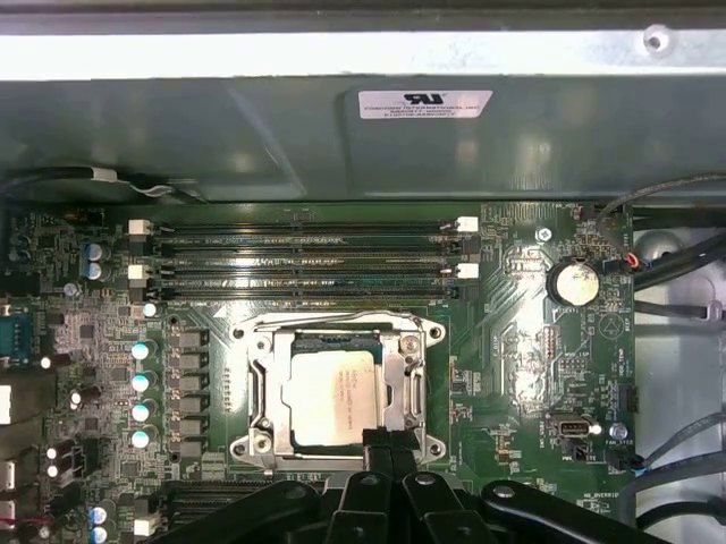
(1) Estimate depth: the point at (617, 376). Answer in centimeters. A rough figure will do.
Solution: About 22 centimeters.
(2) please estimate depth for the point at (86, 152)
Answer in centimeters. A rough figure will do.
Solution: Roughly 15 centimeters from the viewpoint.
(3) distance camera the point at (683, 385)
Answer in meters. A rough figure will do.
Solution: Maybe 0.23 meters.
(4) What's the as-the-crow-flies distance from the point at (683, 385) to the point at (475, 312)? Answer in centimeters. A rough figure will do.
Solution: Somewhere around 12 centimeters.
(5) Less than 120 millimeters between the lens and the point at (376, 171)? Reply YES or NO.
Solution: NO.
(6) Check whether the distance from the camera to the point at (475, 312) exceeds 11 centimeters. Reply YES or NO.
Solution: YES.
